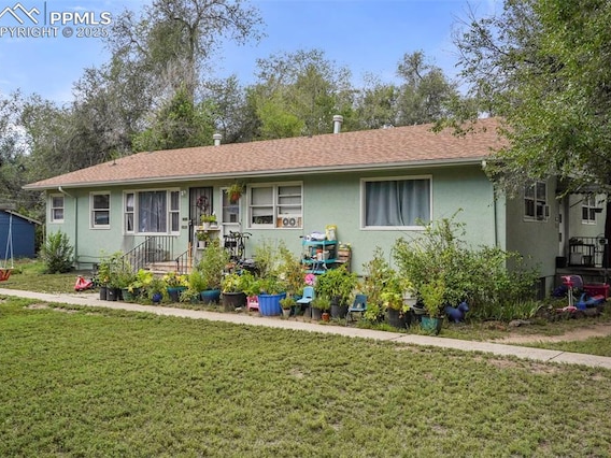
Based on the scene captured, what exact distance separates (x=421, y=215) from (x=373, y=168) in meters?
1.36

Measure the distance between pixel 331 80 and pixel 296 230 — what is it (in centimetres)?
2130

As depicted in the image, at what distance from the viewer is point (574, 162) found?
7.06 metres

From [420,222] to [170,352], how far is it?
5407mm

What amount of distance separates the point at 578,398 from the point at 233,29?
95.5 ft

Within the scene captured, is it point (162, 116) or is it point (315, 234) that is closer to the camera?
point (315, 234)

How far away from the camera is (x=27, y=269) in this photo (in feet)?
56.5

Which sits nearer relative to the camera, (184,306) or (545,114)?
(545,114)

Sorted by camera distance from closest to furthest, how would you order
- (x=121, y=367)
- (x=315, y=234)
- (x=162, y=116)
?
(x=121, y=367) → (x=315, y=234) → (x=162, y=116)

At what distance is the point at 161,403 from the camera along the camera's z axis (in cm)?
432

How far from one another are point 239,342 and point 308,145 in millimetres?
8624

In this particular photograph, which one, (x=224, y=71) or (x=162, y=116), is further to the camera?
(x=224, y=71)

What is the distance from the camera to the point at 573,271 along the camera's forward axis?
11.9 metres

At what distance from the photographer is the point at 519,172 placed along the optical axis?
330 inches

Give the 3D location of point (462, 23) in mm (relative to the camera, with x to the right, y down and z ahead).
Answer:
(3822, -5030, 12778)

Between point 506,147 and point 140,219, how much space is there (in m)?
10.4

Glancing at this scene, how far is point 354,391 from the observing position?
181 inches

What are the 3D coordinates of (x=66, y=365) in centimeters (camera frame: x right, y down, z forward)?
(-246, 140, 549)

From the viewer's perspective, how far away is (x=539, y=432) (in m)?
3.68

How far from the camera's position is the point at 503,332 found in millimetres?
7500

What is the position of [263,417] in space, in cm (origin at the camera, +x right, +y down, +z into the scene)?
(-32, 143, 400)

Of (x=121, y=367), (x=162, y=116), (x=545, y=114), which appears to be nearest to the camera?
(x=121, y=367)

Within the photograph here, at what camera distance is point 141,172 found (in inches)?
599
